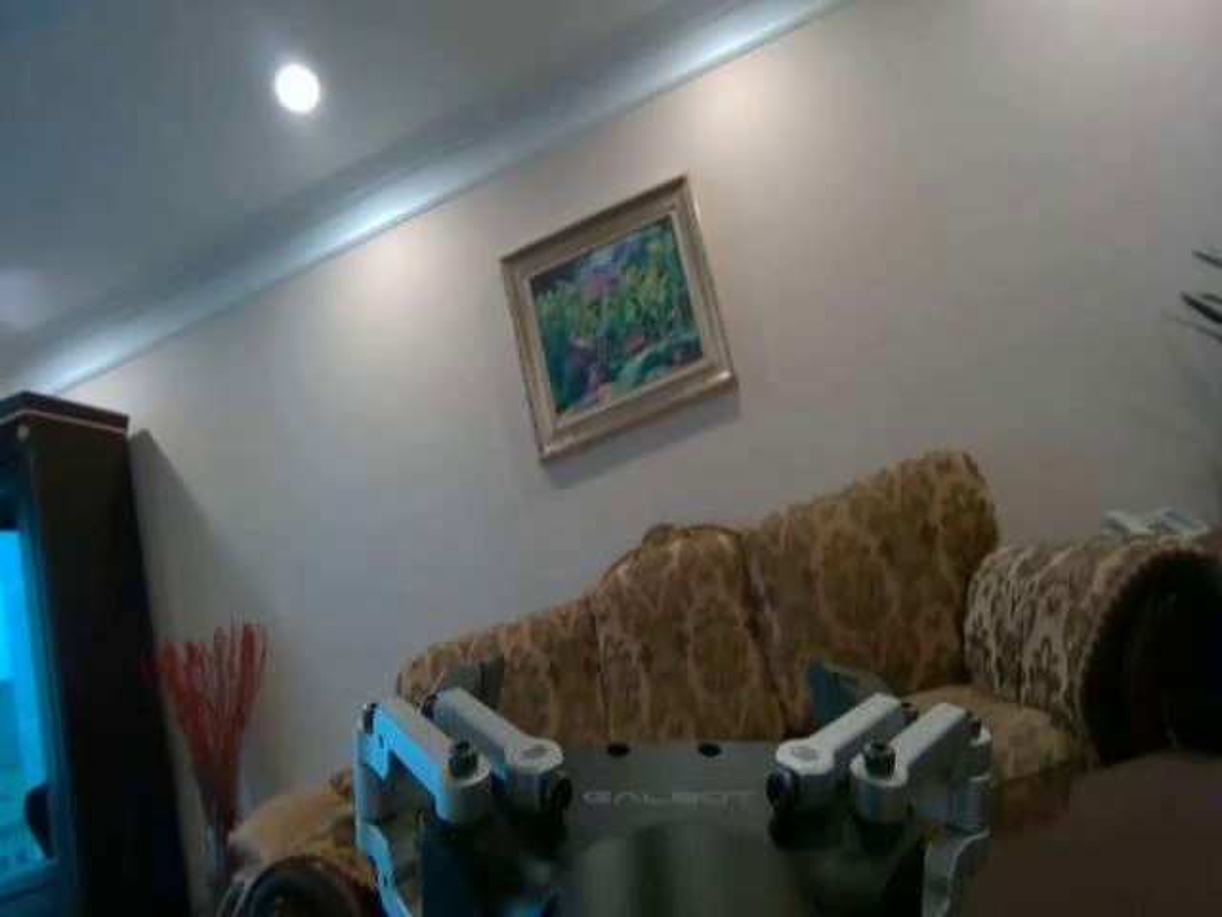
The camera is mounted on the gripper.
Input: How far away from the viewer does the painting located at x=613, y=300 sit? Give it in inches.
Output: 95.3 inches
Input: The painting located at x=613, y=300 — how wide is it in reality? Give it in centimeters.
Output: 77.0 centimeters
